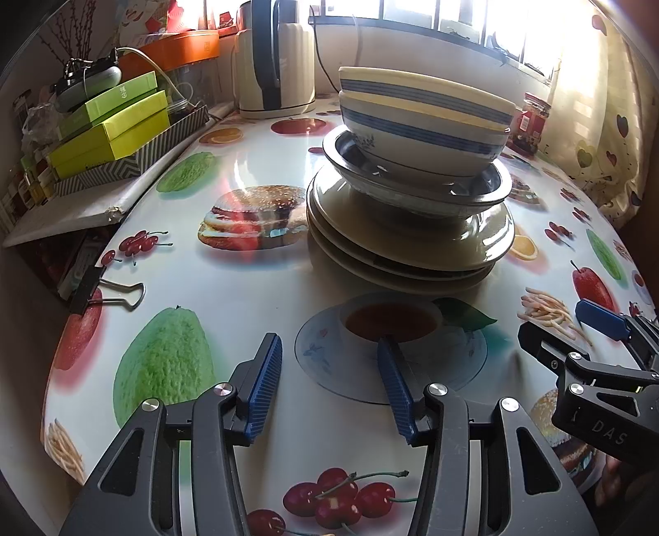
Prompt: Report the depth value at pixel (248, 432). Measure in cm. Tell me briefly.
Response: Somewhere near 6.3 cm.

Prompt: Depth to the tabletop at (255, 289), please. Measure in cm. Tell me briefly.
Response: The camera is 15.0 cm from the tabletop at (255, 289).

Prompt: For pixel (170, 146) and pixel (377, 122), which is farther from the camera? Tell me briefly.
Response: Pixel (170, 146) is farther.

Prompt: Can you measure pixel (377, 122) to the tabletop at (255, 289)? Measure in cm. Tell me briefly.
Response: Just about 11.6 cm.

